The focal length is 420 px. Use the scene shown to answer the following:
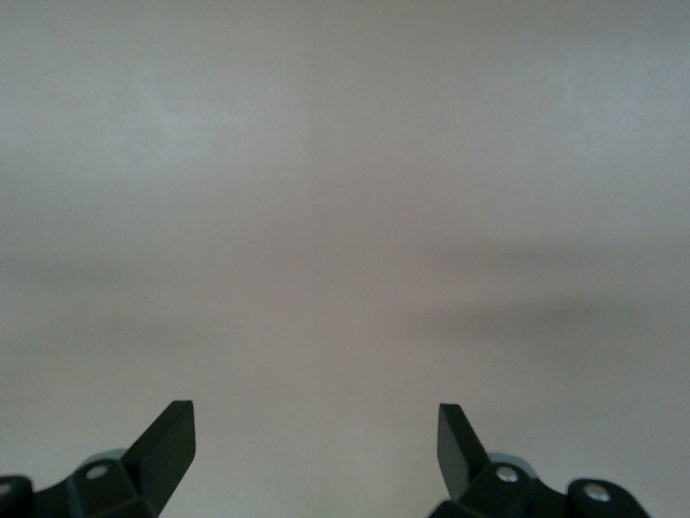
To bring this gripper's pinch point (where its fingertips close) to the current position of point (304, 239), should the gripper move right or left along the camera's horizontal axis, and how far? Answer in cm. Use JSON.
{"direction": "left", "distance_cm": 4.3}

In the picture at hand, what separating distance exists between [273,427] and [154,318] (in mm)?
221

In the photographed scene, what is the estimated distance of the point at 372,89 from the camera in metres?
0.482

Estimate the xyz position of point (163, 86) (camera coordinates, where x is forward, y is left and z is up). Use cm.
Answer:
(48.8, 21.7, 20.5)

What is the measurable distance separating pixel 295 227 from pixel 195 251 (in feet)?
0.438

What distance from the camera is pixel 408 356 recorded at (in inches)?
21.73

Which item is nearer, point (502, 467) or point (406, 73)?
point (502, 467)

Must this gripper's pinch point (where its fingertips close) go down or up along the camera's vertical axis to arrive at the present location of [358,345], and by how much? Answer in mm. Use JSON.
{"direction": "down", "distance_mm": 52}

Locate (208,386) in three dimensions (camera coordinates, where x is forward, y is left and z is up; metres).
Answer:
(0.572, 0.191, -0.173)

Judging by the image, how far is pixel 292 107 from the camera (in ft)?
1.604

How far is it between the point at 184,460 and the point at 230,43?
0.467 meters

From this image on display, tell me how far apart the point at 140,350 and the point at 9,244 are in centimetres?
21.5

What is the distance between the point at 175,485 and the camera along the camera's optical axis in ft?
0.430

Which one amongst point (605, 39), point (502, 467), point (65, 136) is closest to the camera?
point (502, 467)

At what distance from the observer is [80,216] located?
525 millimetres

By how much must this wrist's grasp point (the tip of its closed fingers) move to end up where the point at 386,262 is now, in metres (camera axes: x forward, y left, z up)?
(0.362, -0.059, 0.057)

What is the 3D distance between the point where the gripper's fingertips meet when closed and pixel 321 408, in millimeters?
435

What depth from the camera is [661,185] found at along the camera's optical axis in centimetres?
49.3

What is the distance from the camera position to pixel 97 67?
486 millimetres

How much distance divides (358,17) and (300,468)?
592 mm

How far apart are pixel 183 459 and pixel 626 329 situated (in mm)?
572

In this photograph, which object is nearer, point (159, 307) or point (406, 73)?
point (406, 73)

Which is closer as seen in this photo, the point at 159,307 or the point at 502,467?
the point at 502,467

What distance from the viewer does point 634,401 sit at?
55.5 centimetres

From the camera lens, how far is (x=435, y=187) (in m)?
0.504

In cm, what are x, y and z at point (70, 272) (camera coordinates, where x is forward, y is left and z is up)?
(54.2, 36.3, -1.5)

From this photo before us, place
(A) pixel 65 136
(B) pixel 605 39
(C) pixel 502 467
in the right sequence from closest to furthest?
(C) pixel 502 467
(B) pixel 605 39
(A) pixel 65 136
